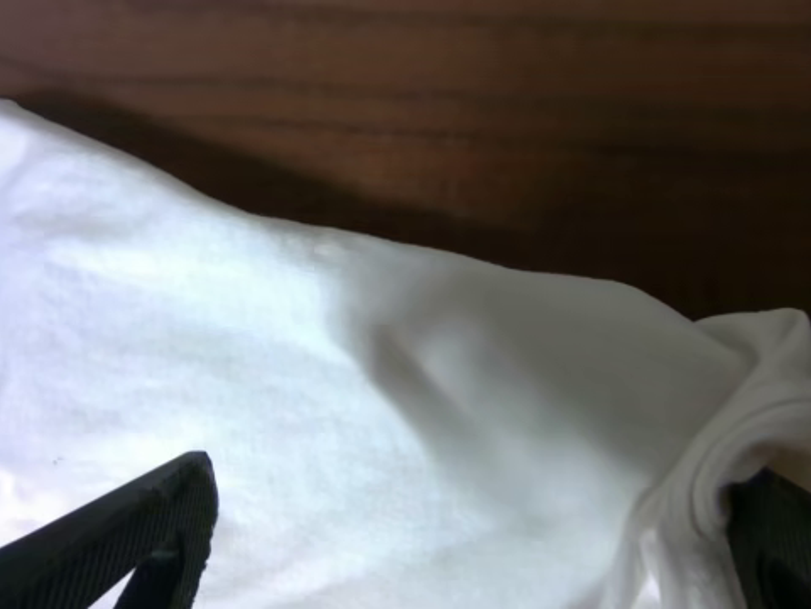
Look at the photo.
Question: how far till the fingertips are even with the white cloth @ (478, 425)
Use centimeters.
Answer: Roughly 2.5 centimeters.

